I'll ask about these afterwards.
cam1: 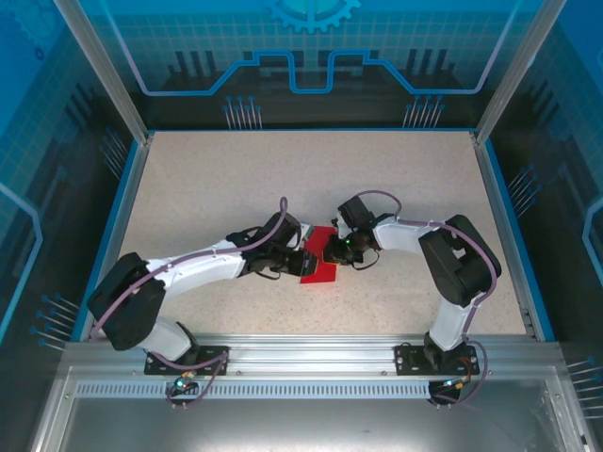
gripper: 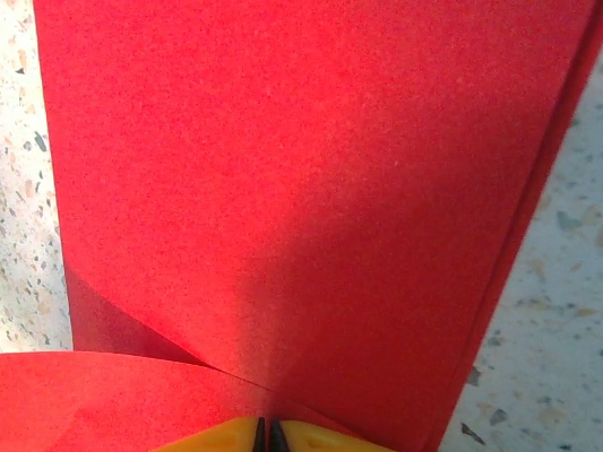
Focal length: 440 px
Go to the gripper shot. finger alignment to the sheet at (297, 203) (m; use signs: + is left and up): [-0.004, +0.051]
